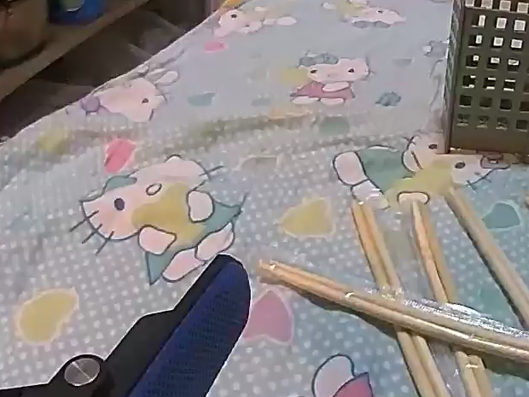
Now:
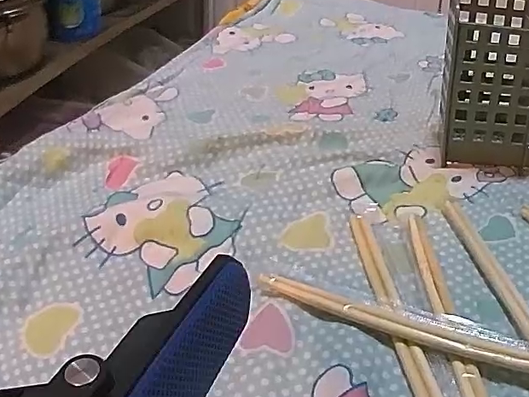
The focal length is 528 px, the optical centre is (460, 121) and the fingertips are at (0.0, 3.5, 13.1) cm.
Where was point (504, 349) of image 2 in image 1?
[508, 340]
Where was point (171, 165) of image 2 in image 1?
[170, 148]
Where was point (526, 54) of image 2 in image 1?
out of view
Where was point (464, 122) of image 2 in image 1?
[469, 108]
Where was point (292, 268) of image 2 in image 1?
[292, 254]
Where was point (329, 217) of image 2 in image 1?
[330, 202]
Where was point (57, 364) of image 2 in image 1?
[54, 354]
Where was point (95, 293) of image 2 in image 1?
[91, 279]
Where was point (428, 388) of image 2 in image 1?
[431, 379]
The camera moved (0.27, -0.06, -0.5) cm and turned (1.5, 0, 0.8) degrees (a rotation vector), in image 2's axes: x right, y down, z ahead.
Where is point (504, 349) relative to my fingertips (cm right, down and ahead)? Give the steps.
Same point in image 1: (508, 340)
Lens distortion: too large to triangulate
Estimated depth ≈ 21.5 cm
Right of the camera ≈ 2.0 cm
Down from the camera ≈ 10.0 cm
From the fingertips = (right, down, depth) - fingertips = (2.0, 10.0, 21.5) - (0.0, 3.5, 13.1) = (2.0, 6.5, 8.4) cm
Would closing now pinch that exact spot? no
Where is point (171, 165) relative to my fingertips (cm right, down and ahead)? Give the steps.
Same point in image 1: (170, 148)
Lens distortion: too large to triangulate
Estimated depth ≈ 31.4 cm
Right of the camera ≈ -19.3 cm
Down from the camera ≈ 3.0 cm
From the fingertips = (right, down, depth) - fingertips = (-19.3, 3.0, 31.4) - (0.0, 3.5, 13.1) = (-19.3, -0.5, 18.3) cm
Would closing now pinch that exact spot? no
